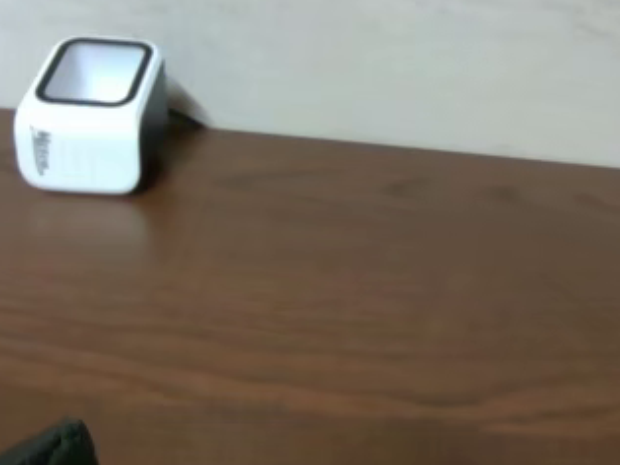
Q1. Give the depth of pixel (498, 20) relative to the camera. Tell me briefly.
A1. The z-distance from the camera to pixel (498, 20) is 540 mm.

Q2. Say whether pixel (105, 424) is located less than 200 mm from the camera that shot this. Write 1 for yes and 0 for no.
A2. 0

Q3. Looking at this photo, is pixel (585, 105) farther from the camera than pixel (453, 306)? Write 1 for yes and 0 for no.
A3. 1

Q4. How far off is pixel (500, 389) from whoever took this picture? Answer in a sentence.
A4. From where the picture was taken, pixel (500, 389) is about 332 mm away.

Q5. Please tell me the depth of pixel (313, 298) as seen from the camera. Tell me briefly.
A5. Pixel (313, 298) appears at a camera distance of 402 mm.

